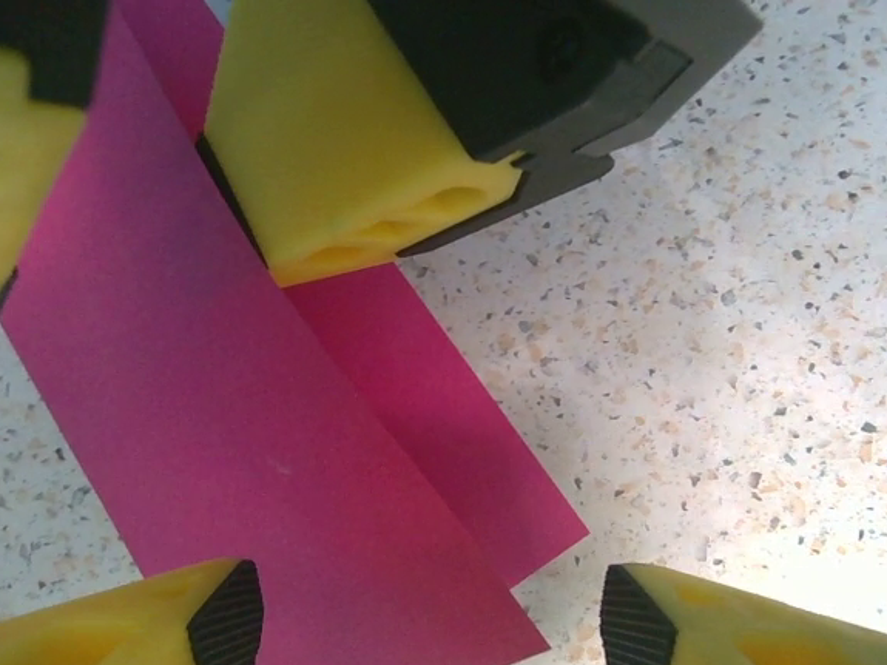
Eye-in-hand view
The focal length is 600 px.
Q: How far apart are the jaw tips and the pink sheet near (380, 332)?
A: approx 0.067 m
